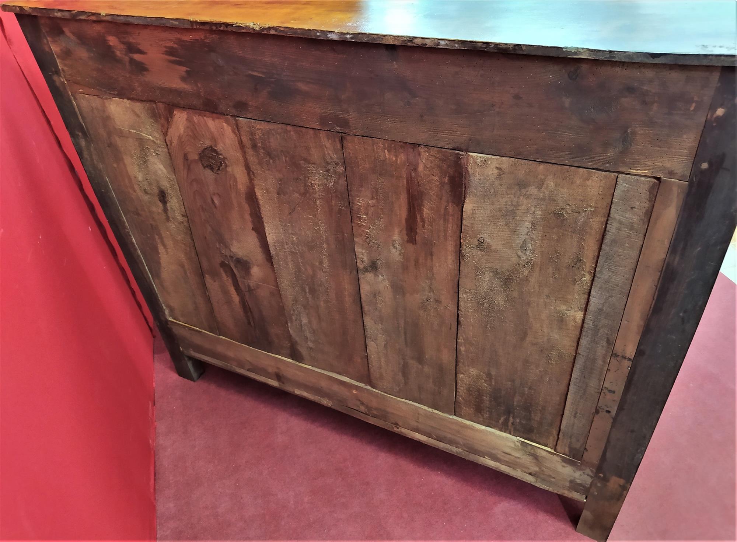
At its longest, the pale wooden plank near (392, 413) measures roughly 1.0 m.
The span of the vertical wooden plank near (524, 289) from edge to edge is 0.2 m.
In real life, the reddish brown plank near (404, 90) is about 1.0 m long.
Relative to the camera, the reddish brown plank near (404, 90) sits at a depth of 1.2 m.
